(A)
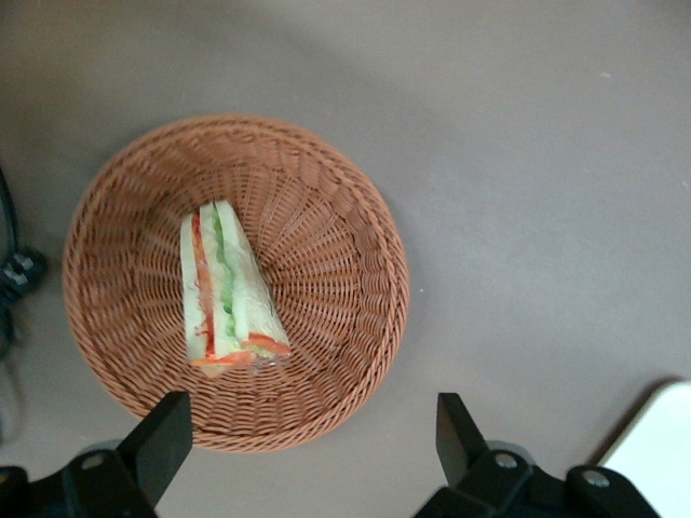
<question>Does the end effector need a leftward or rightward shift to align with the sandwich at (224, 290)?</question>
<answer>Left</answer>
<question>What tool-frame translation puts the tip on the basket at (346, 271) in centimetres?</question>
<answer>1.1 cm right, 0.9 cm up and 22.8 cm forward</answer>
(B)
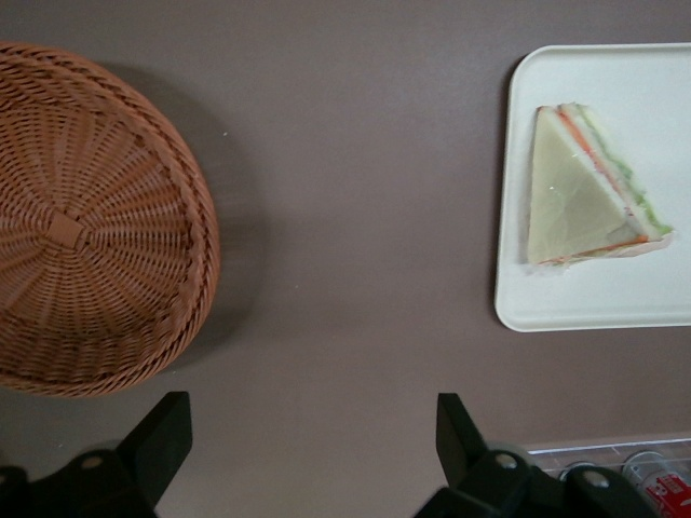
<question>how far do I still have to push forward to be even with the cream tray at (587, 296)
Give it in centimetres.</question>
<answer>About 25.9 cm</answer>
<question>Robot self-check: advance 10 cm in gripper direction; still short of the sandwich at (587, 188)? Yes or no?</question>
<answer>Yes</answer>
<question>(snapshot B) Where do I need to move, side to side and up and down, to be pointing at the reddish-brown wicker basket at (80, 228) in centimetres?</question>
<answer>22.7 cm left and 4.9 cm up</answer>
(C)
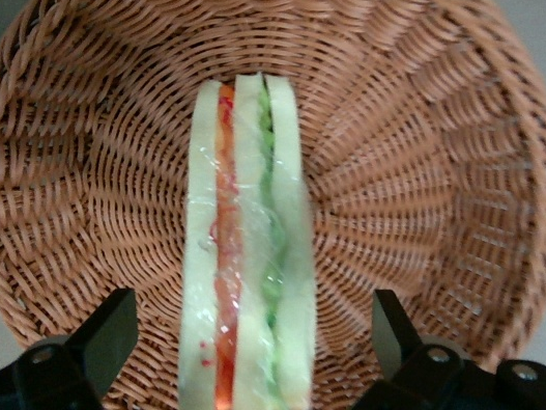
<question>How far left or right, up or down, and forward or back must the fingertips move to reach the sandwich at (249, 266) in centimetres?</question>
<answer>0.2 cm left, 1.7 cm up and 1.0 cm back</answer>
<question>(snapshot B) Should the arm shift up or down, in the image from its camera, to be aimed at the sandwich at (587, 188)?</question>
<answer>Up</answer>
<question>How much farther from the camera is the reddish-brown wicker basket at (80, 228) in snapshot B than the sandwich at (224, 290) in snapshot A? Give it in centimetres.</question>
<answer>6.7 cm</answer>
